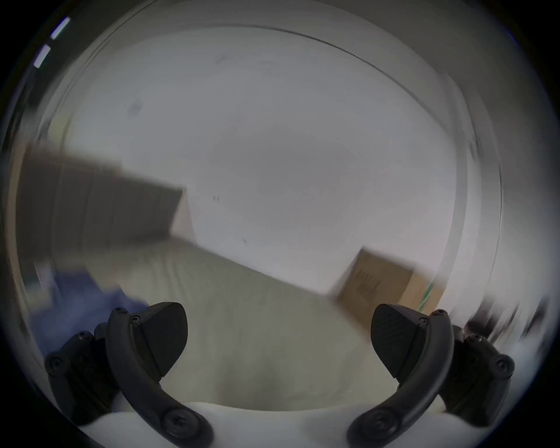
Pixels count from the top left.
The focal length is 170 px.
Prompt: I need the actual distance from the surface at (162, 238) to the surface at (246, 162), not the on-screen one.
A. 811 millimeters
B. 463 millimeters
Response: A. 811 millimeters

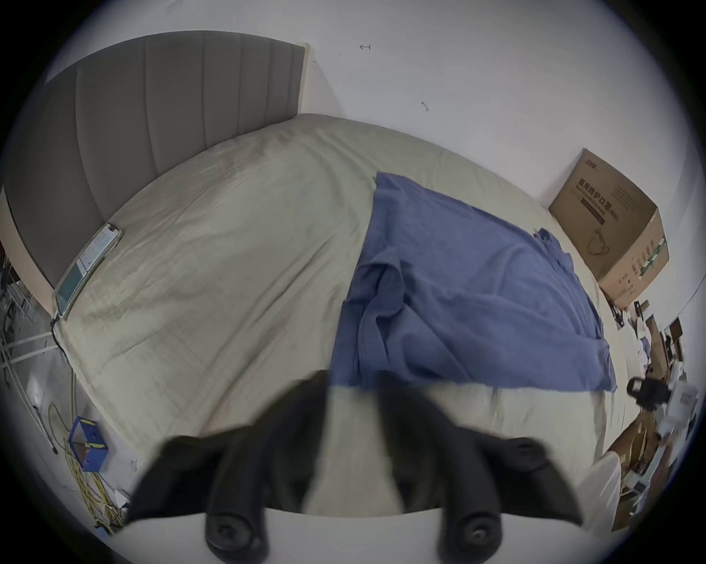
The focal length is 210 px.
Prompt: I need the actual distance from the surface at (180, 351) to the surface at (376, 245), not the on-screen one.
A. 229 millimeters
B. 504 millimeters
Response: A. 229 millimeters

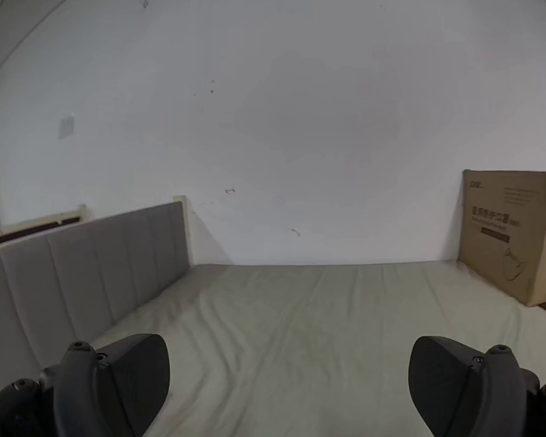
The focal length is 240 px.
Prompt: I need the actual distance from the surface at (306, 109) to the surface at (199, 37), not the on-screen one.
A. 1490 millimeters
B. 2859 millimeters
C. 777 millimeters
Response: C. 777 millimeters

